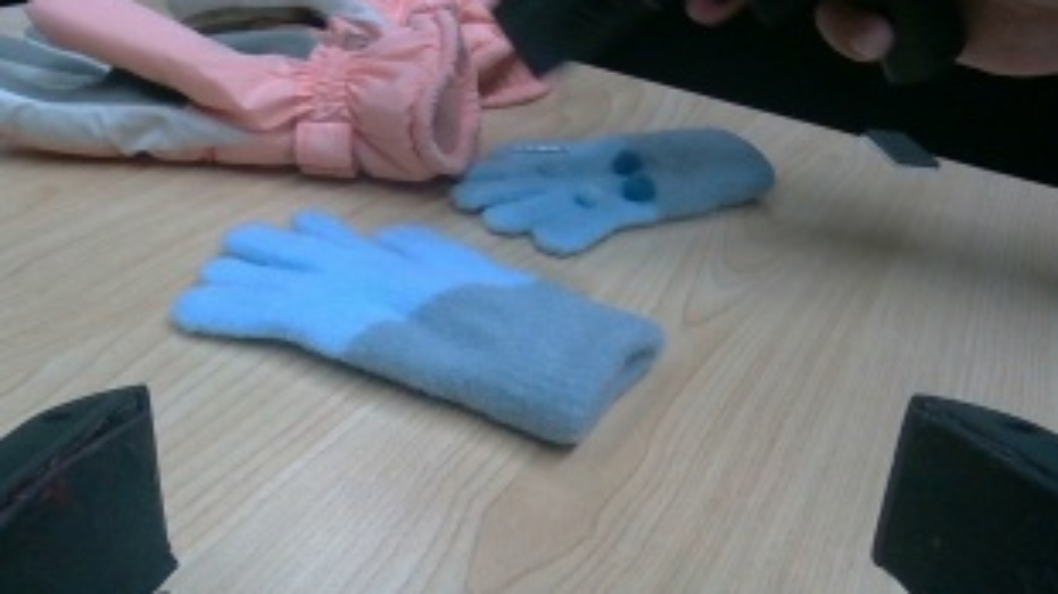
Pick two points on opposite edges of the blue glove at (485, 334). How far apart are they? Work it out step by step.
Real size ≈ 13.5 cm
Edge pixels: (223, 253), (638, 381)
Size in pixels = √((638 - 223)² + (381 - 253)²) = 434 px
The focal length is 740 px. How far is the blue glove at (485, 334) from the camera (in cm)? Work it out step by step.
Depth = focal length · real size / size in pixels = 740 · 13.5 / 434 = 23.0 cm
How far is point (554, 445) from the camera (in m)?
0.189
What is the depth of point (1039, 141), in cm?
39.2
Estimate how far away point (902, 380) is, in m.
0.223
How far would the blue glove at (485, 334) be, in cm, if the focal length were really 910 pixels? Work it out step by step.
Depth = focal length · real size / size in pixels = 910 · 13.5 / 434 = 28.3 cm
